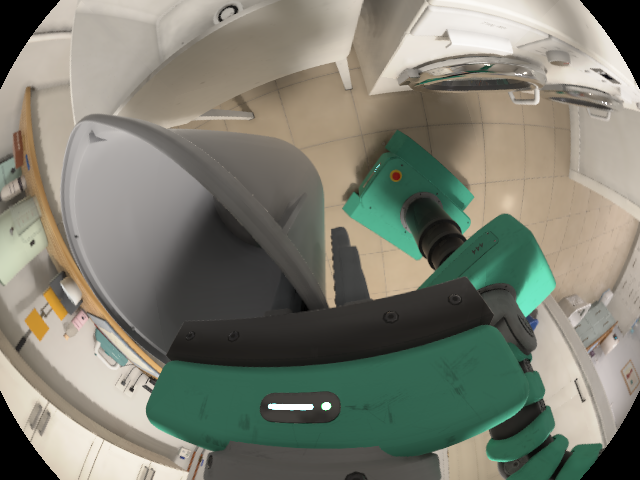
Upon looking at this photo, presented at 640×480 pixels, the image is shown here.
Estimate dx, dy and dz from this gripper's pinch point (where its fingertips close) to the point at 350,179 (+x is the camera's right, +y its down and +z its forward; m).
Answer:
(0.151, -0.306, 0.881)

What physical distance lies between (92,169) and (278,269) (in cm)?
29.6

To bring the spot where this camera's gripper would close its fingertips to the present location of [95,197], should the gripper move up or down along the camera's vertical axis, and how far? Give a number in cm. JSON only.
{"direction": "up", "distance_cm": 4.3}

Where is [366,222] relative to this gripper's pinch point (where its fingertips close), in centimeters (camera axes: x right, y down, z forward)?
(22.0, -8.6, 84.6)

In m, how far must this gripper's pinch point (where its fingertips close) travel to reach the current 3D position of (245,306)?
0.202

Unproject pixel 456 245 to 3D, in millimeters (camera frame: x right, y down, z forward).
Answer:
(368, 15, 494)

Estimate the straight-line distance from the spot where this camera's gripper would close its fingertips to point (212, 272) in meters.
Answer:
0.246

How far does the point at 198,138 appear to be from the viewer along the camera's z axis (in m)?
0.091

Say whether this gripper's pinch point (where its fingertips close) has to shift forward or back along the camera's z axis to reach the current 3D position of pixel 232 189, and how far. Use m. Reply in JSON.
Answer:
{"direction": "back", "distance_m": 0.088}

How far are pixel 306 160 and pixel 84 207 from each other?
27.1cm

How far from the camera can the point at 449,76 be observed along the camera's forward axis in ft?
1.022

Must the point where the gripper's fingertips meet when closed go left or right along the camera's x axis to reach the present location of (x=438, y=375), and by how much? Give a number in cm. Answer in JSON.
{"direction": "right", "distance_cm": 2.4}

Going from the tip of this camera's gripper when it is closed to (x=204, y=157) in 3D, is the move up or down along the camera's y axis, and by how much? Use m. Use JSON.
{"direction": "up", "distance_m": 0.031}

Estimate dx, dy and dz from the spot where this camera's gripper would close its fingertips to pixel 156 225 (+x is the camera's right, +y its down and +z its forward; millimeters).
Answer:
(-231, -22, 84)

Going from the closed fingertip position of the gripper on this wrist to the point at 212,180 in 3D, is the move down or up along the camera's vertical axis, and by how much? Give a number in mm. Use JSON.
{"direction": "up", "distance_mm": 21}

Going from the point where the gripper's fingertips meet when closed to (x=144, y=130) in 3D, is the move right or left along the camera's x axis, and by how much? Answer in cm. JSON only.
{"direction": "left", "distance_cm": 6.9}

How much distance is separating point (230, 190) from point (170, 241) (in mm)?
280

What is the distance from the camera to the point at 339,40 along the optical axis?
245 millimetres

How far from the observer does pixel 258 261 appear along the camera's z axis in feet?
1.208

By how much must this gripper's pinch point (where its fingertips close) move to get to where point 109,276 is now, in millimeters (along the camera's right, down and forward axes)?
(-256, 42, 11)
